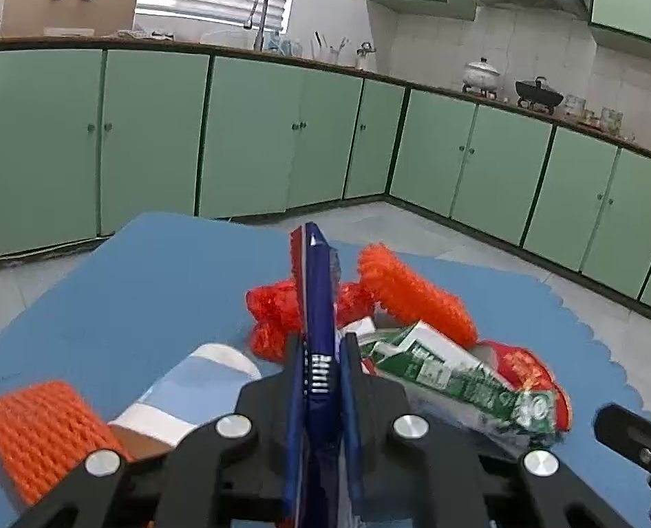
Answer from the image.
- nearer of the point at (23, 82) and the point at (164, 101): The point at (23, 82)
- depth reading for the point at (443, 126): 2.3 m
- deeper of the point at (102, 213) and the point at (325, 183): The point at (325, 183)
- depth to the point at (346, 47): 2.6 m
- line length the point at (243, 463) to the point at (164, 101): 1.6 m
